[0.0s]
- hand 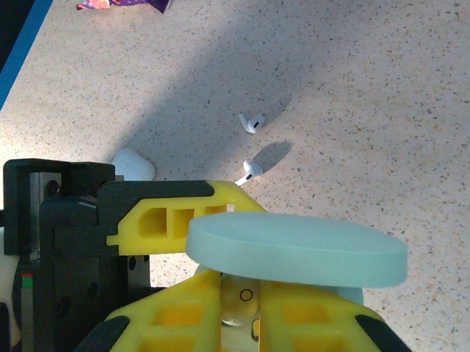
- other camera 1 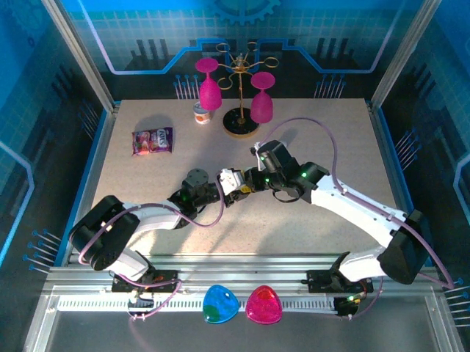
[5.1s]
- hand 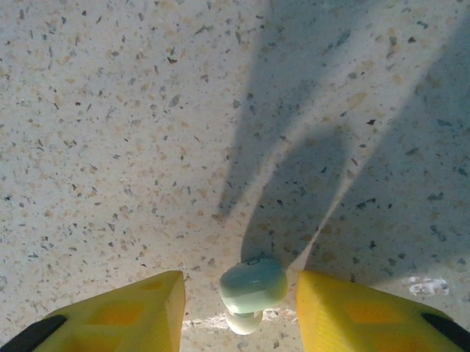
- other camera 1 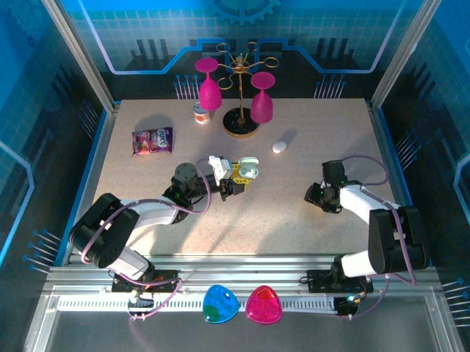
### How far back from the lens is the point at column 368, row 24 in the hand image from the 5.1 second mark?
The camera is 7.5 centimetres from the point at column 368, row 24 in the hand image from the 5.1 second mark.

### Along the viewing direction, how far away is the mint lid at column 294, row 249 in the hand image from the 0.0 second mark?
I'd estimate 6.2 centimetres.

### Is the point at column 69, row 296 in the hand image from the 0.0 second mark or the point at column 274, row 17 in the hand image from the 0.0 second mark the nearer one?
The point at column 69, row 296 in the hand image from the 0.0 second mark is closer to the camera.

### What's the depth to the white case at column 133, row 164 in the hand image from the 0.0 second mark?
It's about 33.7 centimetres away.

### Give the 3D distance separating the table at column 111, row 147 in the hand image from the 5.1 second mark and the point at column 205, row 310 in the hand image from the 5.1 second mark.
Estimated: 6.8 centimetres.

